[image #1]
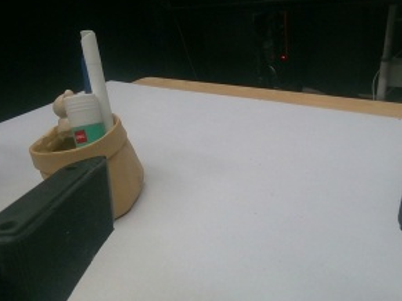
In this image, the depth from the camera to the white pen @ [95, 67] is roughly 10 inches.
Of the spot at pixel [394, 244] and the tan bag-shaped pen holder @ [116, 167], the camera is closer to the spot at pixel [394, 244].
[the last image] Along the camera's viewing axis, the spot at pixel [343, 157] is 12 inches out.
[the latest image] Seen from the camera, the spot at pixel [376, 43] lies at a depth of 59 inches.
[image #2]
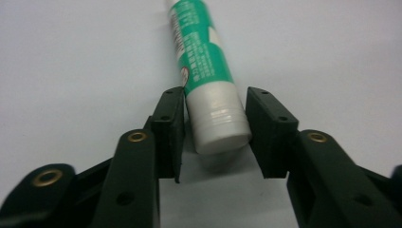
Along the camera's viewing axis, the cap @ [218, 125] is 3 inches out.
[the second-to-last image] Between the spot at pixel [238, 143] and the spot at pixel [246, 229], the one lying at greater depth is the spot at pixel [238, 143].
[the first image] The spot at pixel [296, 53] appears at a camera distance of 78 inches.
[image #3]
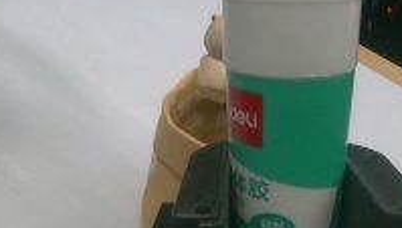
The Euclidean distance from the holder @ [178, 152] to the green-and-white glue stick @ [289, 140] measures 3 inches.
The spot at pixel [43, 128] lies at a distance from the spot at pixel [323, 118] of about 9 inches.
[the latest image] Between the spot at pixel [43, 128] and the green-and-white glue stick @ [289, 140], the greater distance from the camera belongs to the spot at pixel [43, 128].
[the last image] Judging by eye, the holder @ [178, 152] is 6 inches from the camera.
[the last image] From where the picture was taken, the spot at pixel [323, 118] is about 3 inches away.
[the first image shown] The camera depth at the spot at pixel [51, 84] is 45 inches.
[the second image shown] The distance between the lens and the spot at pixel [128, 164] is 2 inches.
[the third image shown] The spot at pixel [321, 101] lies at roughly 3 inches from the camera.
